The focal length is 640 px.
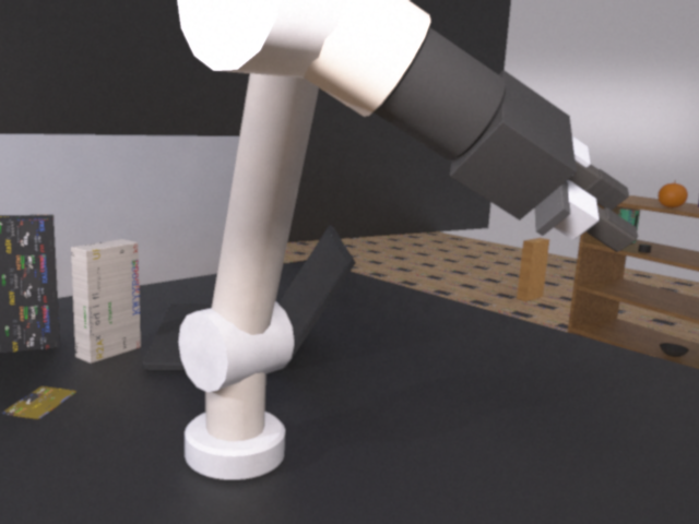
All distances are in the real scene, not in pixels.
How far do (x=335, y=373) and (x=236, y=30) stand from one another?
2.362 feet

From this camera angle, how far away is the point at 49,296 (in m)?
0.99

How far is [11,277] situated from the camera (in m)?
0.96

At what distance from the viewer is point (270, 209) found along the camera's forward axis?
2.005 feet

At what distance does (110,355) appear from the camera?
0.99m

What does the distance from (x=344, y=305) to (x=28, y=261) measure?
2.031 ft

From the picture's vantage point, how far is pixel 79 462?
2.267ft

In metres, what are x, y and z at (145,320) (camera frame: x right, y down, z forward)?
(-0.377, 0.108, 1.174)

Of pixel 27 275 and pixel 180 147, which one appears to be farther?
pixel 180 147

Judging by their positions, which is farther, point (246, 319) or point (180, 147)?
point (180, 147)

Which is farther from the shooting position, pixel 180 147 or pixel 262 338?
pixel 180 147

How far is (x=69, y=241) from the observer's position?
1438mm

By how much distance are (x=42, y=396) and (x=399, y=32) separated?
72.8cm

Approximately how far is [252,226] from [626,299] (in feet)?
6.00

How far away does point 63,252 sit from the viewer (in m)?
1.43

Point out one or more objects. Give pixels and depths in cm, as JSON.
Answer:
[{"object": "box", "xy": [106, 299], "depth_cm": 96.6}, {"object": "card", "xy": [39, 403], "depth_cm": 81.9}]

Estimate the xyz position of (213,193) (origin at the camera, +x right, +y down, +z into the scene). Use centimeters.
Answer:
(-36.1, -18.1, 168.9)

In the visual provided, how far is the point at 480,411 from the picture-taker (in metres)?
0.89
